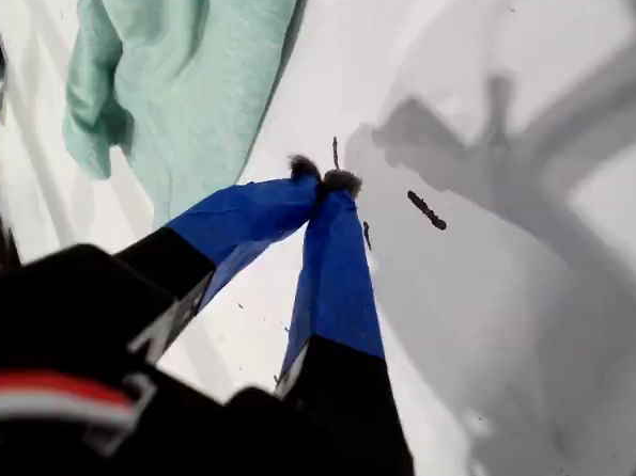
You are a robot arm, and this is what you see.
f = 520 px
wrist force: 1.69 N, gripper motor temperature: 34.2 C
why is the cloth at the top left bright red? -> it isn't red, the cloth is a pale mint green.
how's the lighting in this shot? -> it's bright, with strong grey shadows falling across the white surface on the right.
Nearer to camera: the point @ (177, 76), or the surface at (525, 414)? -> The surface at (525, 414)
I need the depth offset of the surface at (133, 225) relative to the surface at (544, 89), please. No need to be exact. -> About 247 millimetres
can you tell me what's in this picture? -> a gripper with blue-covered fingers is reaching over a white surface that has some dark marks or bits on it, with a pale green cloth lying nearby.
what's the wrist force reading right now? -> 1.69 N
